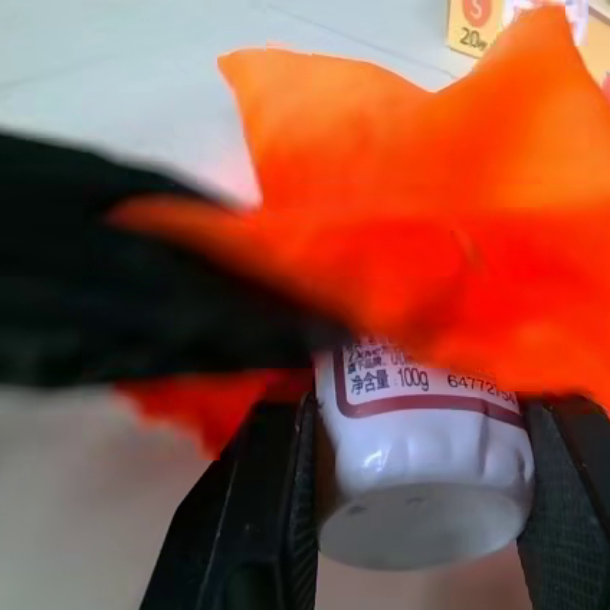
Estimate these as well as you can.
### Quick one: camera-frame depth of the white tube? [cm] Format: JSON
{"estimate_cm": 6.9}

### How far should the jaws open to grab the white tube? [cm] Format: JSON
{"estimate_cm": 2.7}

